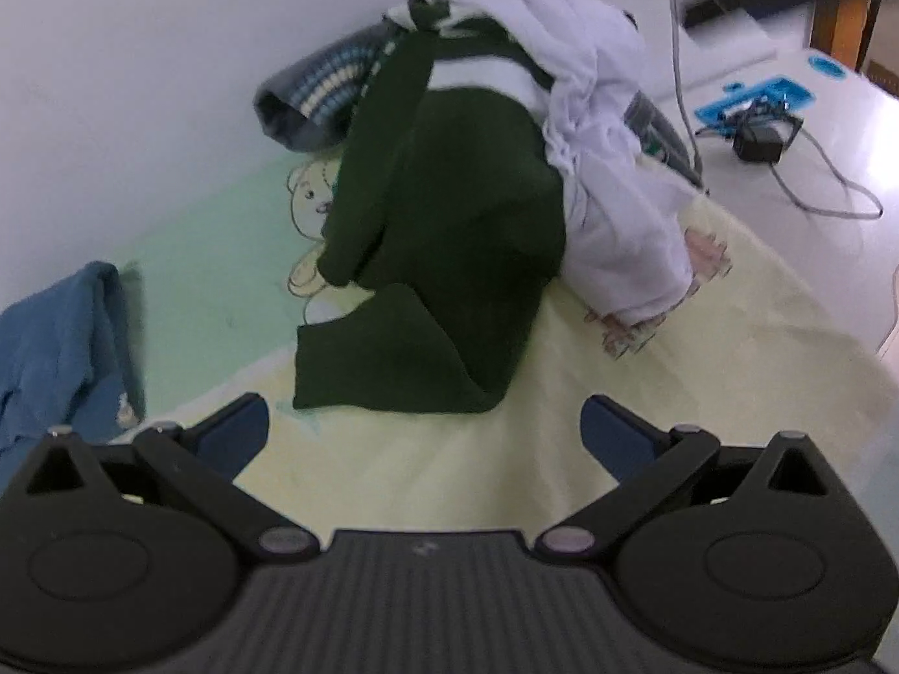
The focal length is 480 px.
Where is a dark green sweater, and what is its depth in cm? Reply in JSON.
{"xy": [445, 218], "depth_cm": 28.4}
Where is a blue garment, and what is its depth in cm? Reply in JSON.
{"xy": [52, 361], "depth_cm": 30.3}
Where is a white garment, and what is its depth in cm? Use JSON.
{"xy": [625, 262], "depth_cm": 29.8}
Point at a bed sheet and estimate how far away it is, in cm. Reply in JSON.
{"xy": [747, 361], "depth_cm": 25.4}
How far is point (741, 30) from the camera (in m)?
0.654
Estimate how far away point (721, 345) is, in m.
0.266
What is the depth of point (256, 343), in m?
0.352
